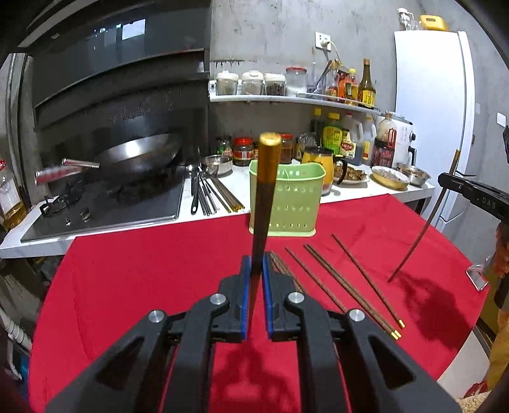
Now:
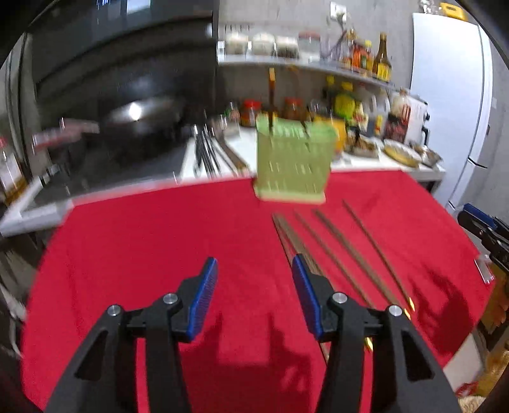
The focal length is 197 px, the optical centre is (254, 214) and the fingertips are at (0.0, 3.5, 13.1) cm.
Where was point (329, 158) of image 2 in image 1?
[319, 193]
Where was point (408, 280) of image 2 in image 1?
[397, 302]
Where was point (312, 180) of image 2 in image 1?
[302, 216]
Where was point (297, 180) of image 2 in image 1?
[289, 217]
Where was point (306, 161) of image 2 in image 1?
[296, 199]
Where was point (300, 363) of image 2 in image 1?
[280, 383]
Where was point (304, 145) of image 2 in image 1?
[294, 185]
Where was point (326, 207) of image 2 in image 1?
[317, 240]
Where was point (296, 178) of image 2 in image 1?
[288, 215]
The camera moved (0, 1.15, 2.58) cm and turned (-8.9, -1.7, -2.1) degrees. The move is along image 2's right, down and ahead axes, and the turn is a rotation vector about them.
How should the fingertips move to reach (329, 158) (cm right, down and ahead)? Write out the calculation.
Match in image 1: (319, 193)
Lens distortion: small
Without the rotation = (319, 193) rotated by (8.9, 1.7, 2.1) degrees = (329, 164)
Disparity in y = 164 - 158 = 6 px, too small to triangulate
Depth by eye ≈ 31.4 cm
Right of the camera ≈ 13.2 cm
Down from the camera ≈ -9.6 cm
From the fingertips = (right, down, depth) - fingertips = (13.2, -9.6, 31.4) - (0.0, 3.5, 13.1) = (13.2, -13.1, 18.3) cm
Would the fingertips close on that exact spot? no
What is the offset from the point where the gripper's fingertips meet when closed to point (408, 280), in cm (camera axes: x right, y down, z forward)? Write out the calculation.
Match in image 1: (397, 302)
Lens distortion: too large to triangulate
Depth by eye ≈ 22.5 cm
Right of the camera ≈ 24.3 cm
Down from the camera ≈ 10.5 cm
From the fingertips = (right, down, depth) - fingertips = (24.3, 10.5, 22.5) - (0.0, 3.5, 13.1) = (24.3, 7.0, 9.4) cm
Would the fingertips close on that exact spot? no
